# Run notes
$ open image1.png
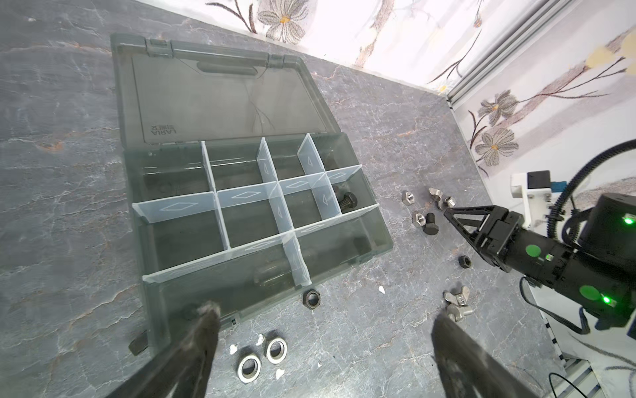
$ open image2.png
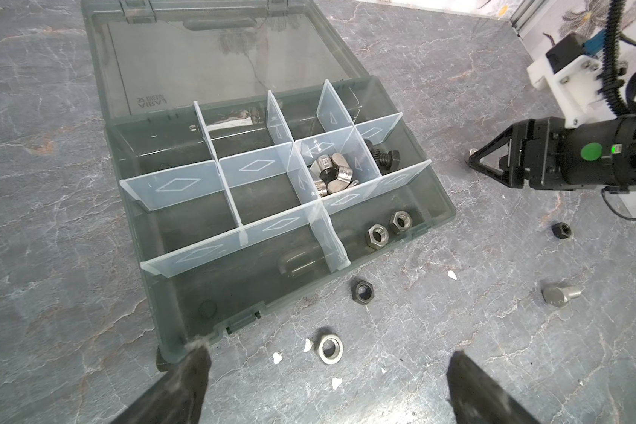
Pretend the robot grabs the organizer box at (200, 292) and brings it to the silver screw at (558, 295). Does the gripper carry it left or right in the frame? right
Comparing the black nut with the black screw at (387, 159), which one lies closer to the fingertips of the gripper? black nut
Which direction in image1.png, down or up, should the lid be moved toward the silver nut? down
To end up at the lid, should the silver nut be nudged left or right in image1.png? left
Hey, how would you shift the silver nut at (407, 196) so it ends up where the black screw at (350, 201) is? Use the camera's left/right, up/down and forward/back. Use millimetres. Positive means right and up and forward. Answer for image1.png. [-125, -6, -85]
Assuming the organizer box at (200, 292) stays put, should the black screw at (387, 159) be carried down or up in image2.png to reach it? down
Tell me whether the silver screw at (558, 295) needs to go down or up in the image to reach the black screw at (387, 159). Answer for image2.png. up
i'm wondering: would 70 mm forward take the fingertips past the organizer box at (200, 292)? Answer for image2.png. no
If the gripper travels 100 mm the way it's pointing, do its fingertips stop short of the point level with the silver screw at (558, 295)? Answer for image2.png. yes
